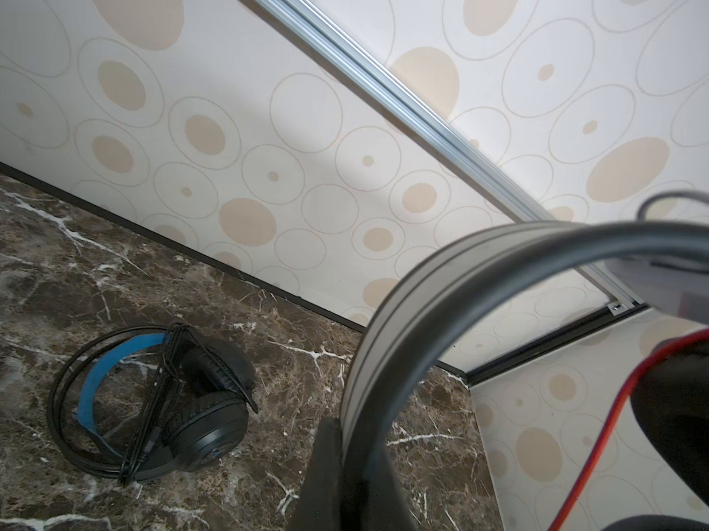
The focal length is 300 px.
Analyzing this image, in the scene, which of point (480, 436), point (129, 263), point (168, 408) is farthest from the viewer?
point (480, 436)

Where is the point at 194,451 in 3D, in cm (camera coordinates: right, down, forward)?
(-18.1, 19.6, 33.1)

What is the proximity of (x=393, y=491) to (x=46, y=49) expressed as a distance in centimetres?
58.3

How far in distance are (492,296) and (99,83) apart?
55.3cm

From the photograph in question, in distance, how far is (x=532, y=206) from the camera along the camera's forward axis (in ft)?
1.629

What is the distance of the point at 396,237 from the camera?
578mm

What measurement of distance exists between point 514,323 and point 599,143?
437 millimetres

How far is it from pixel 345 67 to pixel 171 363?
409 mm

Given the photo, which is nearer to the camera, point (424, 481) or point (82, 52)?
point (82, 52)

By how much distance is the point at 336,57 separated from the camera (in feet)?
1.133

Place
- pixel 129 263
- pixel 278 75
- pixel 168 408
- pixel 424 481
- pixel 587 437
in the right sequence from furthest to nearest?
pixel 587 437, pixel 424 481, pixel 129 263, pixel 278 75, pixel 168 408

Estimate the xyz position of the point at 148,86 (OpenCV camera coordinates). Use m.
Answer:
(-0.280, -0.227, 0.397)

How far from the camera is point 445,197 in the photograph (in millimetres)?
516

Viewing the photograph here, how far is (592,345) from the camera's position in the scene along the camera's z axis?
0.713 m

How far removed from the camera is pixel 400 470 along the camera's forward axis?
574mm

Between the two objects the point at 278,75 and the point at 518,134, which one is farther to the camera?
the point at 518,134

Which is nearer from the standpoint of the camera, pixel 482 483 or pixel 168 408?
pixel 168 408

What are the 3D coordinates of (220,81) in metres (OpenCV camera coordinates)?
(-0.180, -0.231, 0.394)

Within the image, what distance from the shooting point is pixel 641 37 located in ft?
1.178

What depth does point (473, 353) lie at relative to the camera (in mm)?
854

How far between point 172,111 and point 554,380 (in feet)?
3.106

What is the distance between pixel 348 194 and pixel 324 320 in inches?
10.96

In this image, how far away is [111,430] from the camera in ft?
1.171
